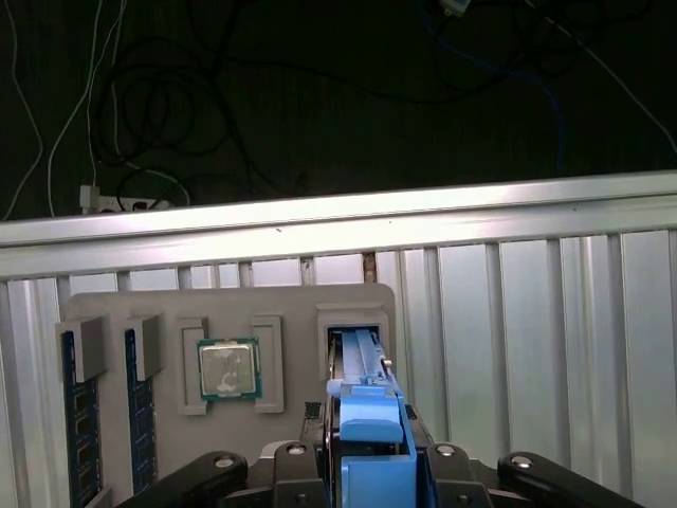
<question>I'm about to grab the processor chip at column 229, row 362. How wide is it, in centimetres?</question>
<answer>3.5 centimetres.</answer>
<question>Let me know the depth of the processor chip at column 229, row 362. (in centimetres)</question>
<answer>25.1 centimetres.</answer>
